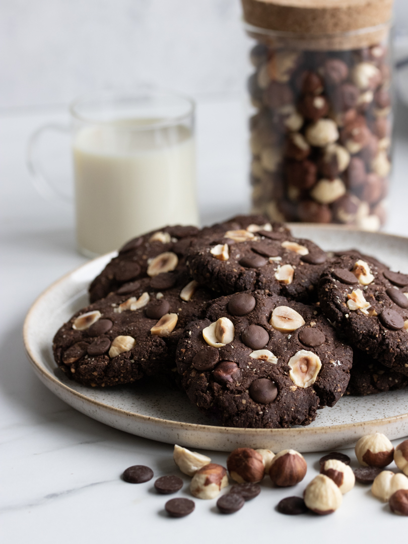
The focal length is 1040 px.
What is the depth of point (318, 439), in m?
0.407
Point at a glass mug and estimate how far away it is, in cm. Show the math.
Location: (128, 165)
Edge pixels: (93, 255), (155, 90)
Span in pixels = √((155 - 93)² + (255 - 90)²) = 176 px
Physical span ≈ 10.4 cm
Distance = focal length · physical span / span in pixels = 1040 · 10.4 / 176 = 61.5 cm
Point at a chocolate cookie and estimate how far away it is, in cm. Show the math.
Location: (263, 360)
Edge pixels: (178, 355), (349, 367)
Span in pixels = √((349 - 178)² + (367 - 355)²) = 171 px
Physical span ≈ 7.0 cm
Distance = focal length · physical span / span in pixels = 1040 · 7.0 / 171 = 42.6 cm
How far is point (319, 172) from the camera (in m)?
0.600
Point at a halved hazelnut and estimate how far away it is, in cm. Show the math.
Location: (304, 368)
Edge pixels: (300, 387), (307, 351)
Span in pixels = √((307 - 300)² + (387 - 351)²) = 37 px
Physical span ≈ 1.5 cm
Distance = focal length · physical span / span in pixels = 1040 · 1.5 / 37 = 42.2 cm
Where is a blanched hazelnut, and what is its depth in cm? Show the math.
Location: (322, 495)
Edge pixels: (313, 478), (332, 513)
Span in pixels = √((332 - 313)² + (513 - 478)²) = 40 px
Physical span ≈ 1.5 cm
Distance = focal length · physical span / span in pixels = 1040 · 1.5 / 40 = 39.0 cm
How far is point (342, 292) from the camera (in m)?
0.440
